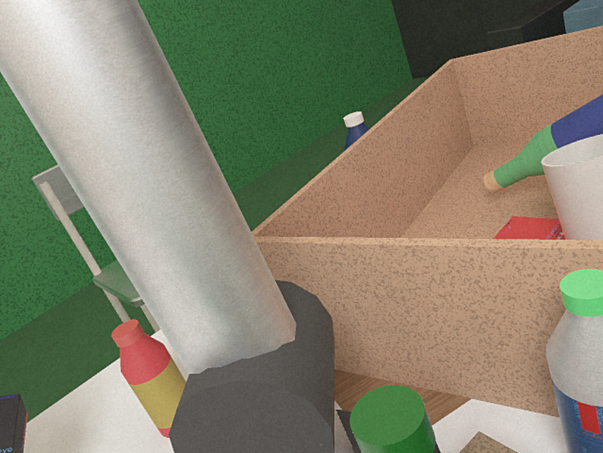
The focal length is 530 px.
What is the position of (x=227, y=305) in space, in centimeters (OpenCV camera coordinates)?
(-4.6, 4.9, 33.0)

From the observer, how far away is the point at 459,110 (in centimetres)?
96.1

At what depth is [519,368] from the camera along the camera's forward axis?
441mm

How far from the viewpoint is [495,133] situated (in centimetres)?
97.2

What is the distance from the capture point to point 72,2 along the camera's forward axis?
0.259 metres

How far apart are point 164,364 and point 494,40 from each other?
1.581 meters

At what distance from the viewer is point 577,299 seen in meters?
0.312

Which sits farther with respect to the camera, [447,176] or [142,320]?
[142,320]

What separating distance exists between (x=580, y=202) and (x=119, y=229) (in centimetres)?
43.4

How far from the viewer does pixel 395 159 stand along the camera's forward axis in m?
0.791

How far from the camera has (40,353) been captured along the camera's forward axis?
2.558 m

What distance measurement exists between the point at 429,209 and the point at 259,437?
58.0cm

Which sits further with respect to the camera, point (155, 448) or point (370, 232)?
point (370, 232)

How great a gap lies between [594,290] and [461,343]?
0.168m

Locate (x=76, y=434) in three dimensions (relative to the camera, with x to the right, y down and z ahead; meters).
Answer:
(-0.280, 0.259, 0.665)

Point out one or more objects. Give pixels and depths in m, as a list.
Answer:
- bottle [546,142]: 0.664 m

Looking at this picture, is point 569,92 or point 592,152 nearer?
point 592,152

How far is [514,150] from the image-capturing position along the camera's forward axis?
92.8 centimetres
